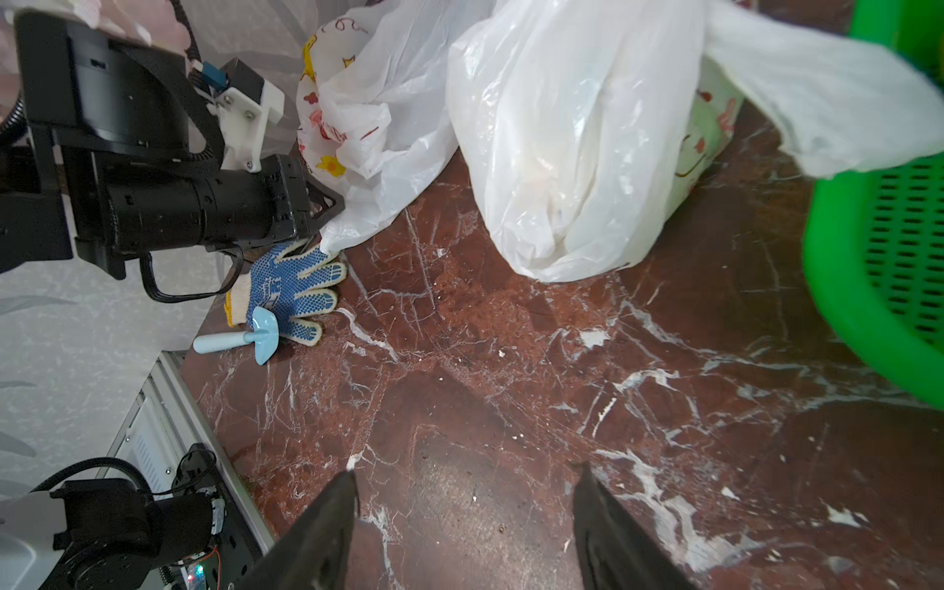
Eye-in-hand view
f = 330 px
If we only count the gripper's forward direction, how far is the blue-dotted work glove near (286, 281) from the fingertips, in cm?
35.1 cm
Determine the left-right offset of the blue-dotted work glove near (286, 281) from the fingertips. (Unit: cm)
24.2 cm to the left
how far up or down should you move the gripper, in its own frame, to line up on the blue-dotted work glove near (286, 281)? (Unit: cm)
9.7 cm down
